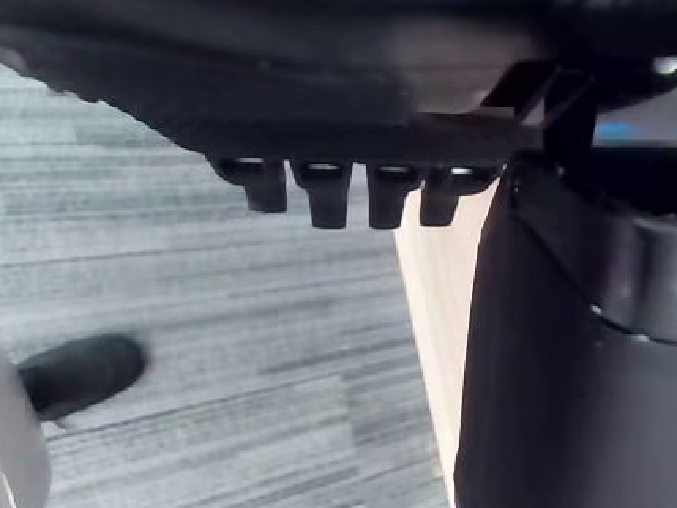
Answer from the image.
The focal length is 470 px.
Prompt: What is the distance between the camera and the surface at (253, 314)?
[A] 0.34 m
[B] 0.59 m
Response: B

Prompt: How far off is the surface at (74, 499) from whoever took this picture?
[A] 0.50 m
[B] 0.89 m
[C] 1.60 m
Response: A

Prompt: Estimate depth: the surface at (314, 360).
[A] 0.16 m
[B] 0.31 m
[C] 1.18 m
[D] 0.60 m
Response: D

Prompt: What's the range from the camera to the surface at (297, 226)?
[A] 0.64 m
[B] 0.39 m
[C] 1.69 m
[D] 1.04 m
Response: A

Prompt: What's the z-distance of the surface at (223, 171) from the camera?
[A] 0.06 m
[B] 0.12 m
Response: B

